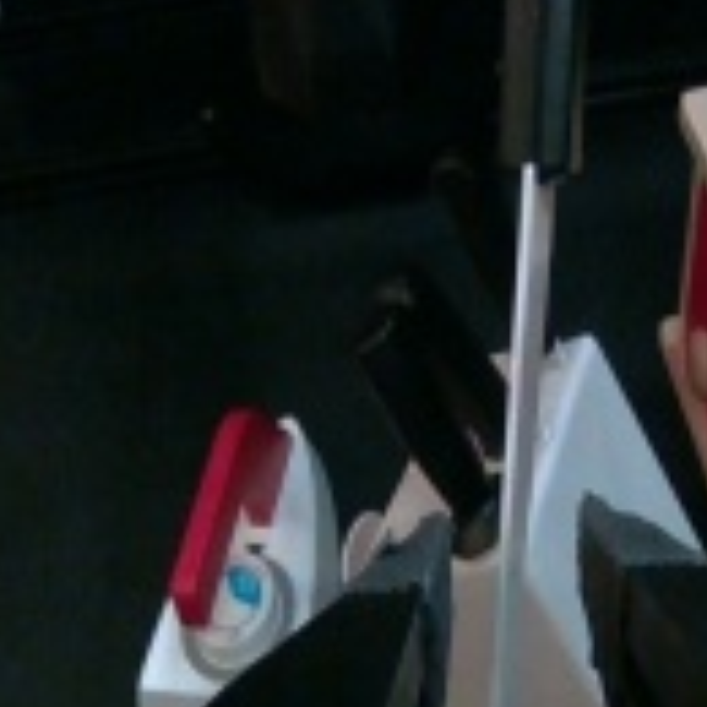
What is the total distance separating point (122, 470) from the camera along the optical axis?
481mm

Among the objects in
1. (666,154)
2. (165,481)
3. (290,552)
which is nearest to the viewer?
(290,552)

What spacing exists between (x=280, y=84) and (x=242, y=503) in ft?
0.976

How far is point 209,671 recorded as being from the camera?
356 mm

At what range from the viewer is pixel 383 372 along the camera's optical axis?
0.726 feet

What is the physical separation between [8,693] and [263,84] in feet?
1.138

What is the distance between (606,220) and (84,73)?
450mm

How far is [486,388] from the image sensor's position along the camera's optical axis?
247 mm

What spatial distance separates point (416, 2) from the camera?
613mm

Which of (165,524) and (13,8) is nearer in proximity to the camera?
(165,524)

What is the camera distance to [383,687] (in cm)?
8.8

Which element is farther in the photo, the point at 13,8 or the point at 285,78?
the point at 13,8

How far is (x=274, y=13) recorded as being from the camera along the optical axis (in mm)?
590

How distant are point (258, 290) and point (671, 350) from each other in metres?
0.258

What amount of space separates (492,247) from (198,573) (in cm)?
14.7

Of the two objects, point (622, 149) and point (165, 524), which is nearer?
point (165, 524)

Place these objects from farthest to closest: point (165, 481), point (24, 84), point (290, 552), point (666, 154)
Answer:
1. point (24, 84)
2. point (666, 154)
3. point (165, 481)
4. point (290, 552)

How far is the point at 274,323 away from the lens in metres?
0.537

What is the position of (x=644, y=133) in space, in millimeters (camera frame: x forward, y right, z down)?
(607, 211, -121)

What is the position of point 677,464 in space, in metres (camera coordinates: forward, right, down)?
(0.416, 0.164, 0.042)

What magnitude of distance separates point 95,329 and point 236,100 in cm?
16.5

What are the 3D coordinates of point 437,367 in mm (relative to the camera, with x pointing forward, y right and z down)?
(233, 23, 3)

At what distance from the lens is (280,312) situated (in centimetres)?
54.3
